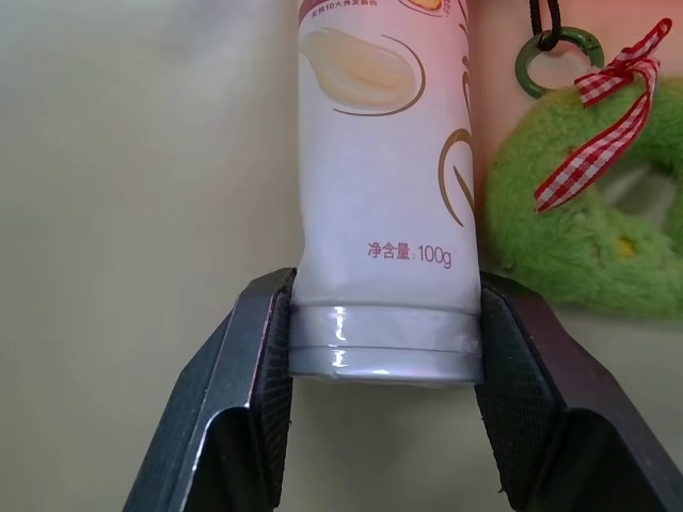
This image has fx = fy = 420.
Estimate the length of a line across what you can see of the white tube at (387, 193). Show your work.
Physical size ≈ 3.6 cm
Endpoints: (301, 193), (471, 193)
Apparent size = 471 - 301 = 170 px
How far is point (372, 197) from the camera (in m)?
0.081
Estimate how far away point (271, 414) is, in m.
0.066
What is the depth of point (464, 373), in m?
0.075
